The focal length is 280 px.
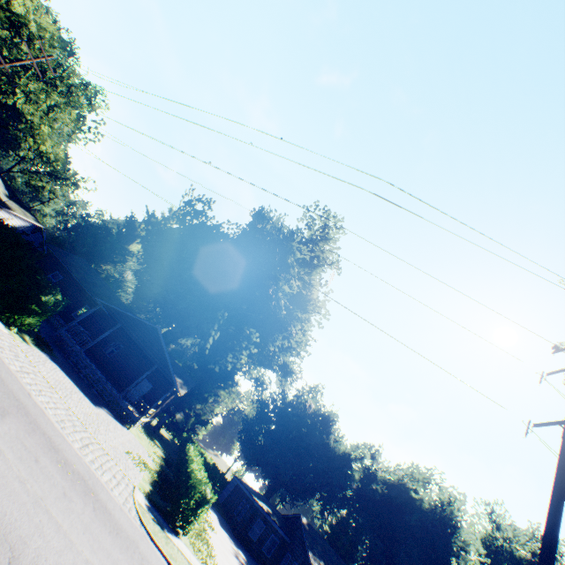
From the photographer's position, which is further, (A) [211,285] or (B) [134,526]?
(A) [211,285]

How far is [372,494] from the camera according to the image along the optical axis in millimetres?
39344

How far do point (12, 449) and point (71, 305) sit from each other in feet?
85.6

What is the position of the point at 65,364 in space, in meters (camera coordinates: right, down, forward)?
(-16.09, 6.06, 20.97)

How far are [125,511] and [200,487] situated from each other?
4864 mm

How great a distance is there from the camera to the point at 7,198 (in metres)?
33.4

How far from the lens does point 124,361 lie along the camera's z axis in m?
28.6

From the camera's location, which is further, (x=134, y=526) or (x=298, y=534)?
(x=298, y=534)

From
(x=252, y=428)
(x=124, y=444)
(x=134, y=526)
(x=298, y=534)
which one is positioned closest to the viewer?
(x=134, y=526)

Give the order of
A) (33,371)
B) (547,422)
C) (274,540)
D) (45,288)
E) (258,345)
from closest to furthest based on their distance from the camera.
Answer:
(547,422)
(33,371)
(45,288)
(274,540)
(258,345)

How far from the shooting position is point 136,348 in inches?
1157

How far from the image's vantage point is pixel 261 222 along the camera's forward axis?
37.6 meters

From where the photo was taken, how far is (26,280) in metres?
16.0

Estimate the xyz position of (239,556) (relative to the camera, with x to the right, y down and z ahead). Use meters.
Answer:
(-3.44, 22.01, 22.69)

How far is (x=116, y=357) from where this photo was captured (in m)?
28.5

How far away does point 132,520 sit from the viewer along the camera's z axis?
10.7 metres

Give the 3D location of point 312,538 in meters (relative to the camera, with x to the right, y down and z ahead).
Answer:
(2.99, 25.18, 27.73)

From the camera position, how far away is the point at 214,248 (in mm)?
31359

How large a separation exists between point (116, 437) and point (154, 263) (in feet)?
67.2

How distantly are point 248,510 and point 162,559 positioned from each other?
2349 cm

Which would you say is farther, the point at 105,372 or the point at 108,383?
the point at 105,372

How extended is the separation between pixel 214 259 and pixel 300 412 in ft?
120

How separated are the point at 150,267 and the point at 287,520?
34.4m
